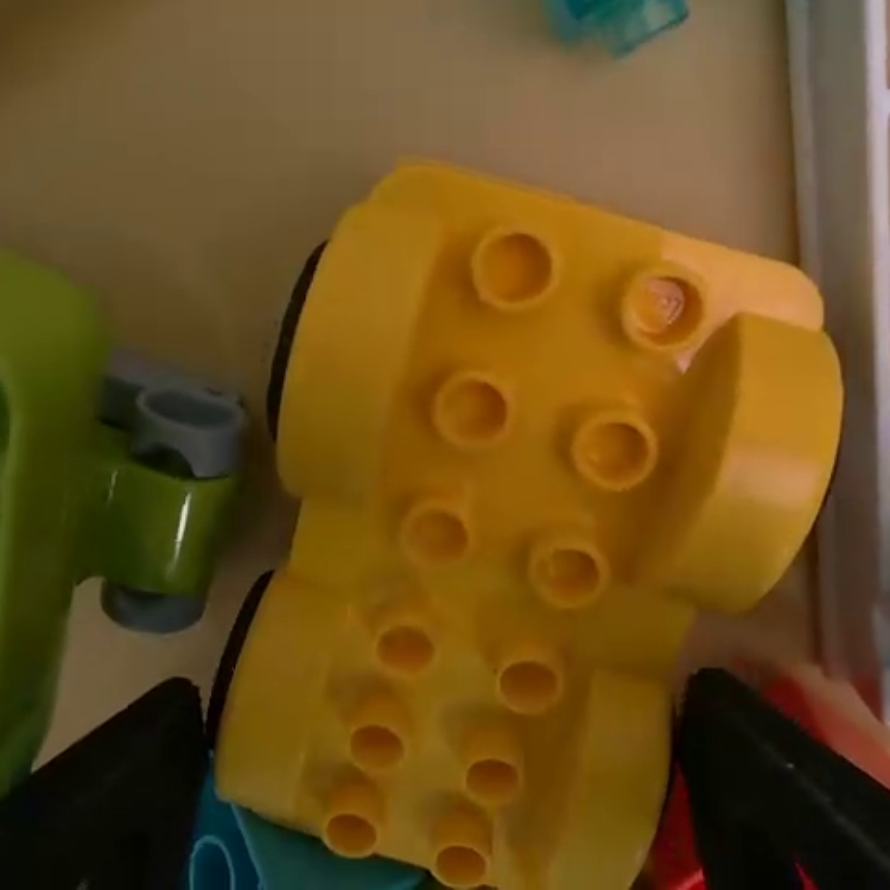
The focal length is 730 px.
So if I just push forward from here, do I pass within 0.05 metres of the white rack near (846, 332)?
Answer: no
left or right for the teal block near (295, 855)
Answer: left
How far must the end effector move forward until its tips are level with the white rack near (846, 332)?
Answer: 1.9 centimetres
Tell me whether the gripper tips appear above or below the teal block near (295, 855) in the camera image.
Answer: above
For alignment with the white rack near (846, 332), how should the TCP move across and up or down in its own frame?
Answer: 5.1 centimetres to the right, 4.6 centimetres up
